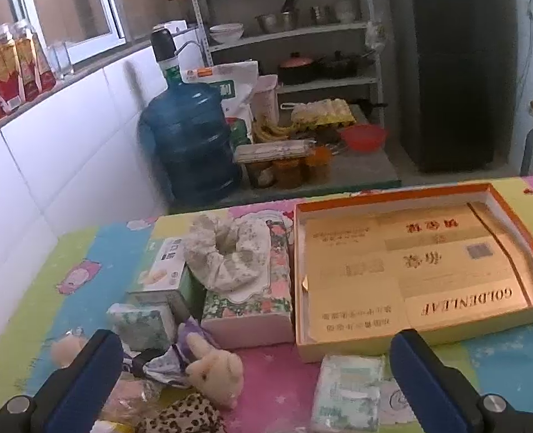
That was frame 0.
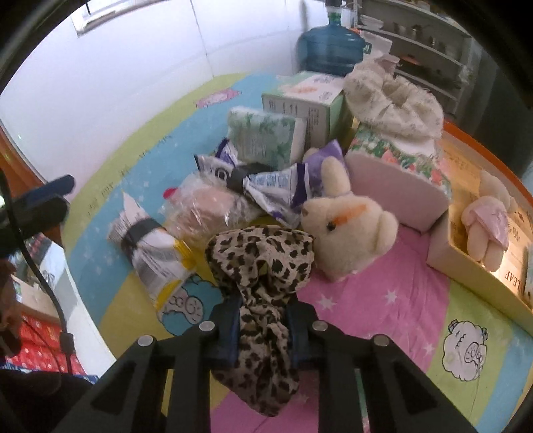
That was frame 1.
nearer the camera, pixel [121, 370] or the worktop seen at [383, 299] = pixel [121, 370]
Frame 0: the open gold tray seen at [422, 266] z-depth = 0.361 m
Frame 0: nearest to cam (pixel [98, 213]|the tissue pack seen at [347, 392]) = the tissue pack seen at [347, 392]
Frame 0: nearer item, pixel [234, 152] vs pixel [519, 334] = pixel [519, 334]
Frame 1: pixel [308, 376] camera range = 0.104 m
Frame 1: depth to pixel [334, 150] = 0.125 m
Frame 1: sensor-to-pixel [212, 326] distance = 0.076 m
